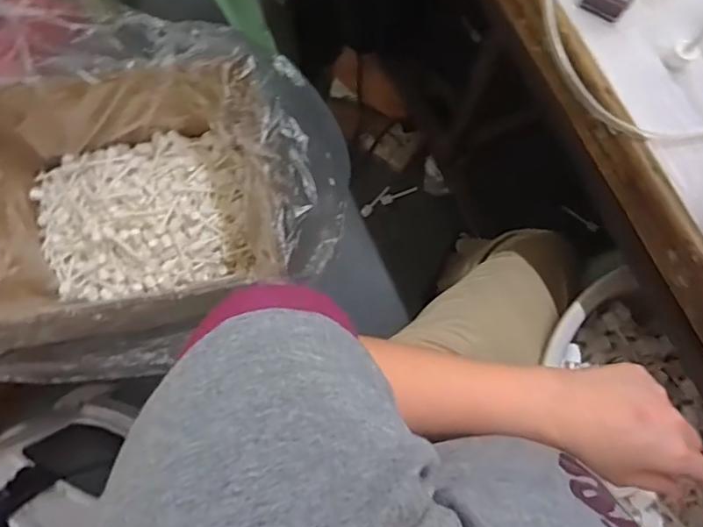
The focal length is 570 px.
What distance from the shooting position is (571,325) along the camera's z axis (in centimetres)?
61.1

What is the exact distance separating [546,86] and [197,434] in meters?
0.470

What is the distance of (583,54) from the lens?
0.467 meters

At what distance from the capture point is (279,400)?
202 millimetres

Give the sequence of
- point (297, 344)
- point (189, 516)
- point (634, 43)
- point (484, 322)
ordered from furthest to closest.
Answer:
point (484, 322) → point (634, 43) → point (297, 344) → point (189, 516)

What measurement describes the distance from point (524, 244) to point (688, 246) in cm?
27.2

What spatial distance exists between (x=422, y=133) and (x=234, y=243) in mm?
389

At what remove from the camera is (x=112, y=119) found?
2.898 ft

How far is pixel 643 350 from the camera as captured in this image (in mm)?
676

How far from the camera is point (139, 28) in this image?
83.0 centimetres

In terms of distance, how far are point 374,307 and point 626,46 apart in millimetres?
694

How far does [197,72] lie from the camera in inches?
28.95

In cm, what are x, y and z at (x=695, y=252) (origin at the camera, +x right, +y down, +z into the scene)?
(27.1, -0.9, 44.0)

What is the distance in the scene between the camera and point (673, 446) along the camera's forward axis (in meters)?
0.376

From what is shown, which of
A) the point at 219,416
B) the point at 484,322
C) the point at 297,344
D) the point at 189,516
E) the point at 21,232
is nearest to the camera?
the point at 189,516

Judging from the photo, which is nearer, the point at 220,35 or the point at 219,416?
the point at 219,416

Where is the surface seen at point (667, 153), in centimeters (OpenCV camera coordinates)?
(26.7, -9.3, 46.1)

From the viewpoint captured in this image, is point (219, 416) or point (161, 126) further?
point (161, 126)

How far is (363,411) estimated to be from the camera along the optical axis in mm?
211

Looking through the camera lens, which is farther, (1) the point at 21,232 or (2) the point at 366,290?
(2) the point at 366,290

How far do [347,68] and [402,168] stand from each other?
23.2cm

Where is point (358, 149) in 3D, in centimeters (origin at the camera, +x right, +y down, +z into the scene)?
(1.6, -24.1, 116.7)

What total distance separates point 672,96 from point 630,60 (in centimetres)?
4.8
